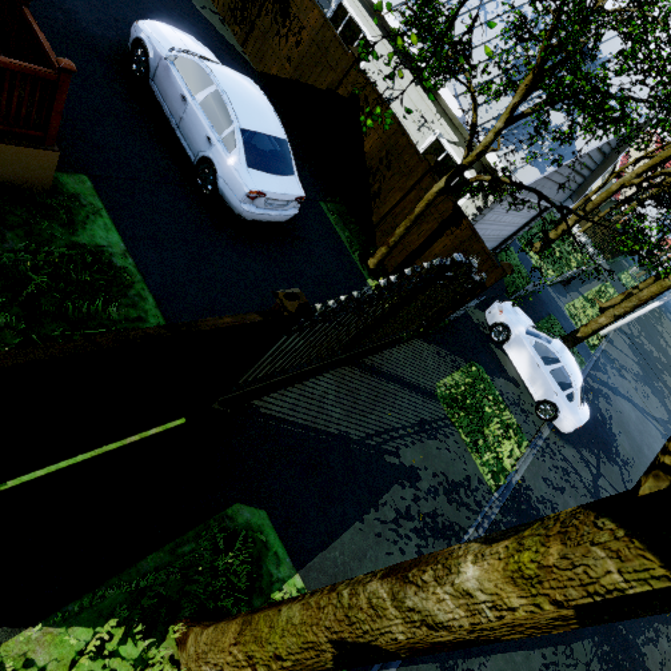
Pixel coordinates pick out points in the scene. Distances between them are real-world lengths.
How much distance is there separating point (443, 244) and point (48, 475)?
28.6 feet

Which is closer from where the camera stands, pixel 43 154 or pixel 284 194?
pixel 43 154

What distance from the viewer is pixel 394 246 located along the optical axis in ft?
33.5

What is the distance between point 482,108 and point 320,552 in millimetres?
10574

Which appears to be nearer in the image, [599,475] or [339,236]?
[339,236]

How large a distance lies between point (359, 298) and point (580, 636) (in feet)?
28.9

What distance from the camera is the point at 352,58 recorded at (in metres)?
10.7

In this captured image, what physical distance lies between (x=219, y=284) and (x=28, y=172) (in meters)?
2.76

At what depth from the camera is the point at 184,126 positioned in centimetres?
808

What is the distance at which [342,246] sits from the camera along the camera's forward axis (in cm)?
1045

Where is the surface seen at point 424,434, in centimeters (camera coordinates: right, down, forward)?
(186, 207, 867)

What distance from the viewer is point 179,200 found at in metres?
7.69

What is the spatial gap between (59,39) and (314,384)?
24.7ft

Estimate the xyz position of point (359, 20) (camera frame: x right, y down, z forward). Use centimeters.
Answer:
(69, -867, 1253)

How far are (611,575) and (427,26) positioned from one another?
315 inches

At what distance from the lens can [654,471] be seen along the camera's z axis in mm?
1589

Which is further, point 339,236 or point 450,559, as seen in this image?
point 339,236

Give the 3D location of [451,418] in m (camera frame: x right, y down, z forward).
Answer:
(2.69, 1.93, 9.65)

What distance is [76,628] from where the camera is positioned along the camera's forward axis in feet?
12.5

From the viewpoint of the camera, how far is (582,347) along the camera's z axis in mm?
20259

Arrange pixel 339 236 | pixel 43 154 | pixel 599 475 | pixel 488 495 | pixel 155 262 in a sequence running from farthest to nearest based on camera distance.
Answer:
1. pixel 599 475
2. pixel 339 236
3. pixel 488 495
4. pixel 155 262
5. pixel 43 154

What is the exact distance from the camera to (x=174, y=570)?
4.38 meters

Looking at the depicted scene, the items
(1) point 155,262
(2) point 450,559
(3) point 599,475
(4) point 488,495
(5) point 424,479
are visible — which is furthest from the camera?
(3) point 599,475
